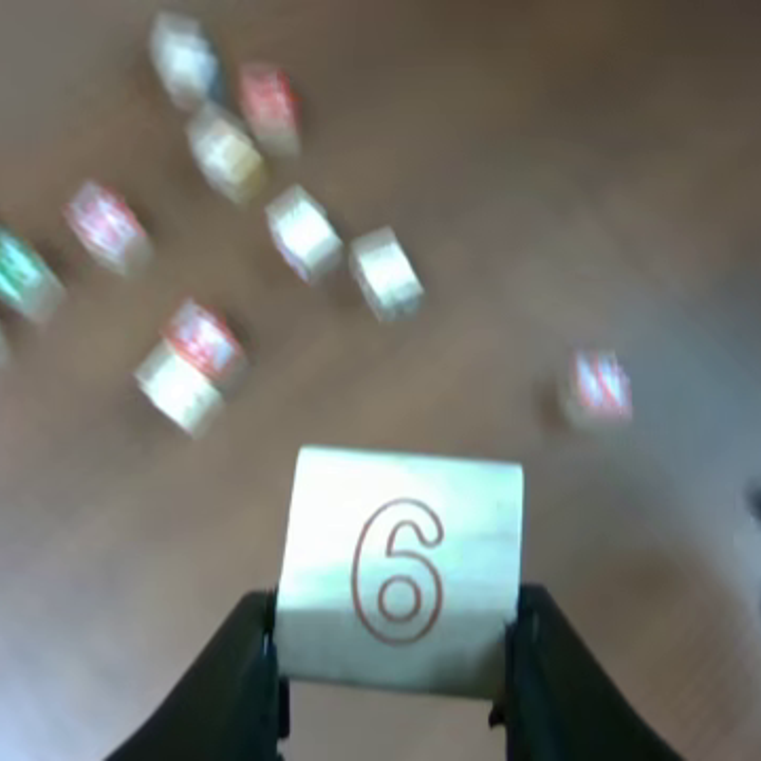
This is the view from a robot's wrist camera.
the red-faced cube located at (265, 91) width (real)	3.5 cm
